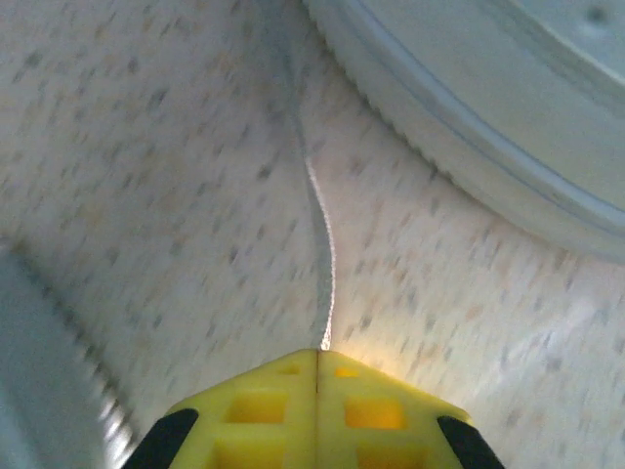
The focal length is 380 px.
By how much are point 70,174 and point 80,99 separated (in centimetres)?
2.2

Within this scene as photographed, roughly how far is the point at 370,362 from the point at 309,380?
0.085 feet

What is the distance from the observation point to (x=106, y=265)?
0.101 m

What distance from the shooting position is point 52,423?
93 mm

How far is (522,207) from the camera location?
90mm

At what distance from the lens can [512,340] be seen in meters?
0.094

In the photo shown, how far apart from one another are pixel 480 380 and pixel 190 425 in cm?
7.0

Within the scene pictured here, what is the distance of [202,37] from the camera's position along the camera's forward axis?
0.346 feet

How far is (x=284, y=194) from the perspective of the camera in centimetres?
10.0

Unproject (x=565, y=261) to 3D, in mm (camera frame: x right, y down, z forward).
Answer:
(64, 7, 95)

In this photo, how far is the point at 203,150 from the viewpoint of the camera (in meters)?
0.102

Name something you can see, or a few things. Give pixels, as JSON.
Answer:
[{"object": "lace", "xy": [319, 245]}]

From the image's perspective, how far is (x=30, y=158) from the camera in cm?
10.4

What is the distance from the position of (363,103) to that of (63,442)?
115 mm

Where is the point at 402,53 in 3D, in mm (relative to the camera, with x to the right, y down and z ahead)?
(21, -42, 89)
